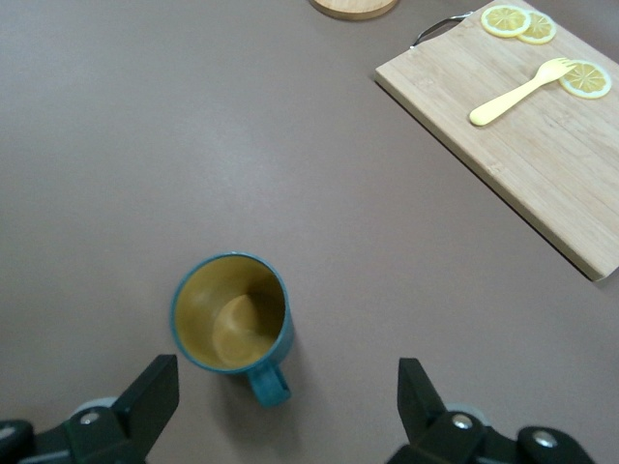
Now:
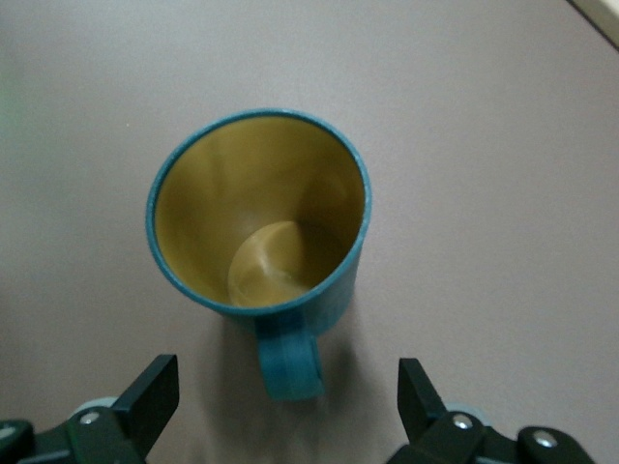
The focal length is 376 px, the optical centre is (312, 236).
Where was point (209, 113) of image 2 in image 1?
[163, 230]
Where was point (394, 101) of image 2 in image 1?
[288, 192]
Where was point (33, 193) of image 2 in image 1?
[49, 324]
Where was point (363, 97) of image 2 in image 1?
[267, 193]
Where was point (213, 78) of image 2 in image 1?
[157, 202]
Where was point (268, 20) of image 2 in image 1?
[184, 146]
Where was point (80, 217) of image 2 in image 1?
[93, 331]
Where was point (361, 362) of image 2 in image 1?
[309, 370]
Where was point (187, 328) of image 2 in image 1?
[196, 384]
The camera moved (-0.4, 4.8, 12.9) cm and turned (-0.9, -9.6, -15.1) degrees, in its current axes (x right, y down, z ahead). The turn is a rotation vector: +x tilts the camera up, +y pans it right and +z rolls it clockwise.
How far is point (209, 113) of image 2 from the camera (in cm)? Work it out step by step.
Match in image 1: (163, 230)
Lens distortion: small
Corrected for the turn = (163, 230) rotated by (0.9, 9.6, 15.1) degrees = (238, 196)
Shift in y = 196 - 113 = 83 px
Pixels from centre = 196 - 236 = -40 px
Depth = (focal length * move down - pixels from centre * move ahead) / shift = (376 * 4.8 - (-40) * 12.9) / 83 = (1804.8 - (-516)) / 83 = 2320.8 / 83 = 28.0 cm
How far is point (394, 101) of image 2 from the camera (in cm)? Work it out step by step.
Match in image 1: (288, 192)
Lens distortion: small
Corrected for the turn = (288, 192) rotated by (0.9, 9.6, 15.1) degrees = (364, 189)
Shift in y = 189 - 101 = 88 px
Pixels from centre = 189 - 236 = -47 px
Depth = (focal length * move down - pixels from centre * move ahead) / shift = (376 * 4.8 - (-47) * 12.9) / 88 = (1804.8 - (-606.3)) / 88 = 2411.1 / 88 = 27.4 cm
